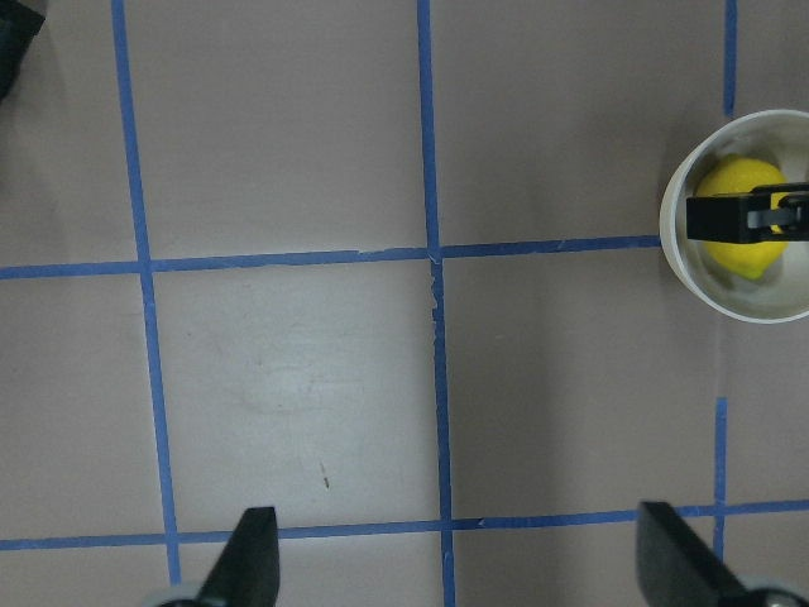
<question>Determine the displacement, expressed in the gripper frame, that brings the fingertips to the lemon at (x=737, y=173). I need it in centimeters. Return JSON. Count right and down and forward as positive.</question>
<answer>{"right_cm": 22.7, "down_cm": -12.3, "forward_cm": 28.6}</answer>
